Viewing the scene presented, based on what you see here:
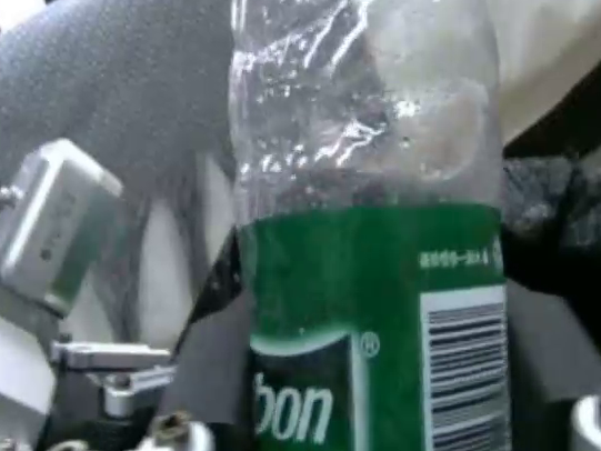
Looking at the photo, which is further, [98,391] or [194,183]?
[194,183]

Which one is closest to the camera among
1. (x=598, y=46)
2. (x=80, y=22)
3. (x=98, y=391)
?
(x=98, y=391)

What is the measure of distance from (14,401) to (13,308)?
26 millimetres

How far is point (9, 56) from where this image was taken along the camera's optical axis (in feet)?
1.488

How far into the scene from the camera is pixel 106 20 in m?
0.467

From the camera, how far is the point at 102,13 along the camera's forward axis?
468 mm

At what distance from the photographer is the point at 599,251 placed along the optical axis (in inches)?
6.41

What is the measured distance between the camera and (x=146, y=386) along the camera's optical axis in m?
0.201

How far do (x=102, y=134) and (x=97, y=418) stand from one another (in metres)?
0.309

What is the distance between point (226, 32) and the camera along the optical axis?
1.576ft

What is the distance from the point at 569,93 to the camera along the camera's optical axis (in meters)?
0.644

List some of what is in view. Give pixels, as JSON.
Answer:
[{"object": "bottle", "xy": [376, 319]}]

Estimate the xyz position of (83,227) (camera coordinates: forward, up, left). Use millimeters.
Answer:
(200, -1, 77)

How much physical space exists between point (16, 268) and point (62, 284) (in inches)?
0.63

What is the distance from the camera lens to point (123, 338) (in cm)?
47.9

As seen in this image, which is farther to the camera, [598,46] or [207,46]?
[598,46]

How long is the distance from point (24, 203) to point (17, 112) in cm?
29.6

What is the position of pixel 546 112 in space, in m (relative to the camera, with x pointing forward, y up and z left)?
(0.613, 0.097, -0.281)
